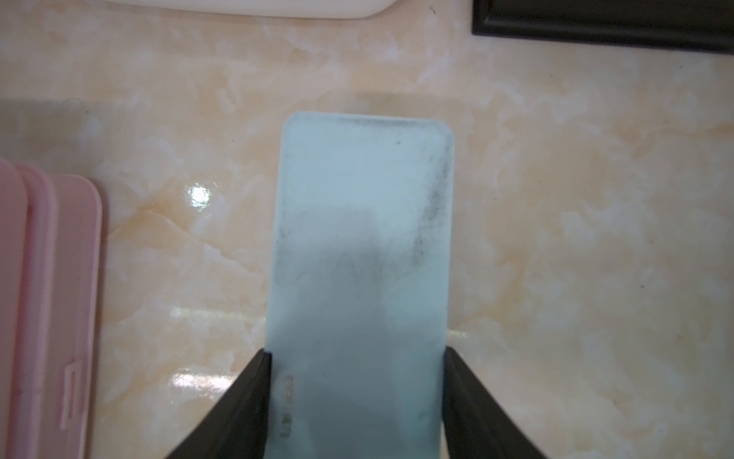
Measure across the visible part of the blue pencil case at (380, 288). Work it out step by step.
Physical size ≈ 6.1 cm
Edge pixels: (269, 284), (448, 292)
Size in the image = √((448 - 269)² + (292 - 284)²) = 179 px
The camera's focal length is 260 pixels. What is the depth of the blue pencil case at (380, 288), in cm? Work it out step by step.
Distance = focal length × physical size / size in the image = 260 × 6.1 / 179 = 8.9 cm
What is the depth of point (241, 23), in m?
0.151
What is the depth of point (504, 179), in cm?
14.6
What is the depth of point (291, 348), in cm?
8.5
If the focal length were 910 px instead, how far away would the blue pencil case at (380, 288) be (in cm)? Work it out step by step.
Distance = focal length × physical size / size in the image = 910 × 6.1 / 179 = 31.0 cm
